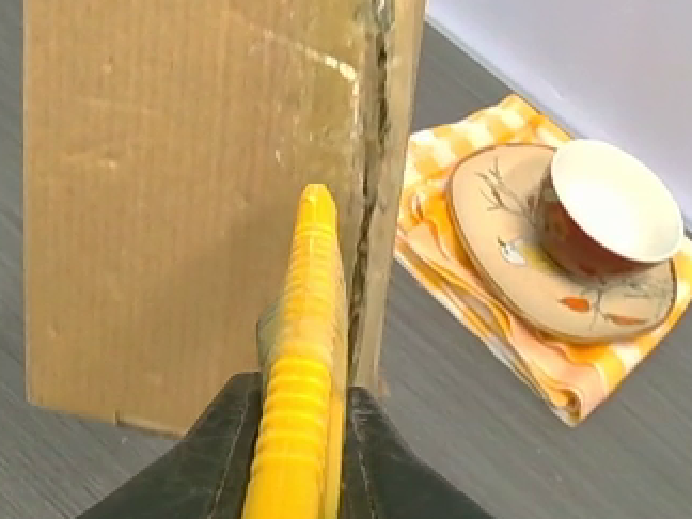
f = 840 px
far object the spot at pixel x=112, y=477 vs the spot at pixel x=336, y=82:
the spot at pixel x=112, y=477
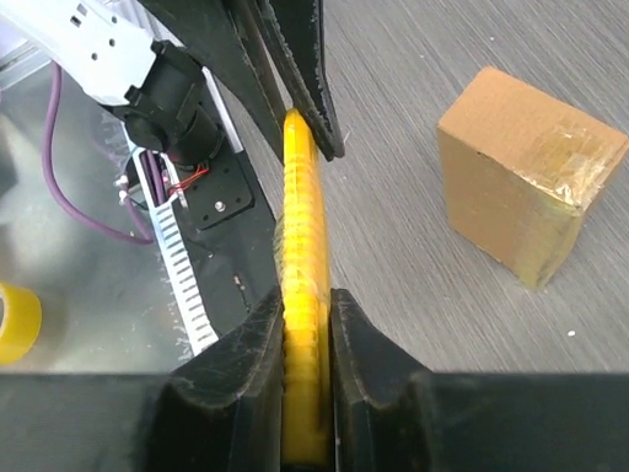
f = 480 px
far object the spot at pixel x=437, y=320 vs the spot at pixel x=312, y=187:
the spot at pixel x=437, y=320
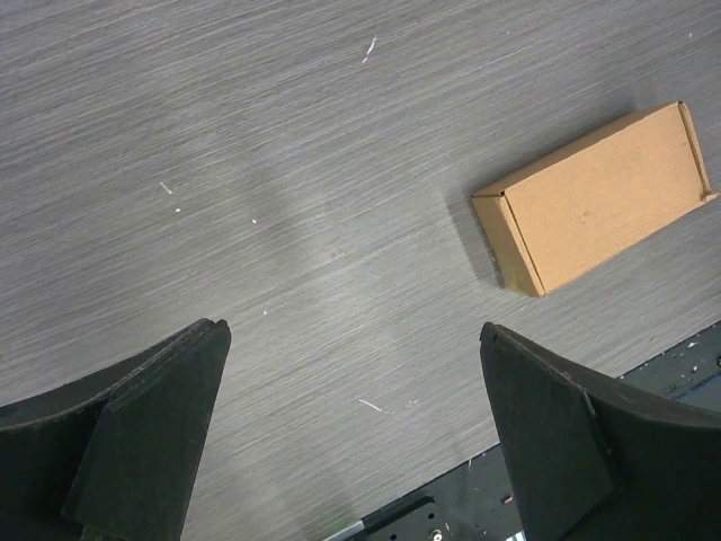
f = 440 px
far object the spot at pixel x=64, y=231 vs the spot at pixel x=219, y=471:
the spot at pixel x=219, y=471
